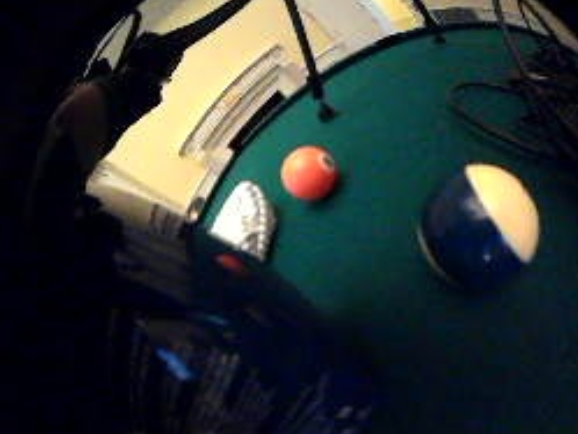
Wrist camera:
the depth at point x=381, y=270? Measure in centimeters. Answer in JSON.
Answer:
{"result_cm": 10.9}
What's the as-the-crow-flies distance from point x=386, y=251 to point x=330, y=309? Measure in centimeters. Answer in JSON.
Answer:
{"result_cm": 6.2}
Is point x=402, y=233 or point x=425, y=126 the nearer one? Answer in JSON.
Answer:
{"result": "point x=402, y=233"}
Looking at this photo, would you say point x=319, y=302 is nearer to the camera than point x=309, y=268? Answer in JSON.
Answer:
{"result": true}
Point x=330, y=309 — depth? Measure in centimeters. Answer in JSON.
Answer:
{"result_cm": 12.2}
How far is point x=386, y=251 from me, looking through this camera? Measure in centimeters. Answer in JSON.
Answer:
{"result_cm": 11.3}
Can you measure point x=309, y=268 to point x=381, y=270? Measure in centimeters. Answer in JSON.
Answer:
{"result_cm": 7.0}
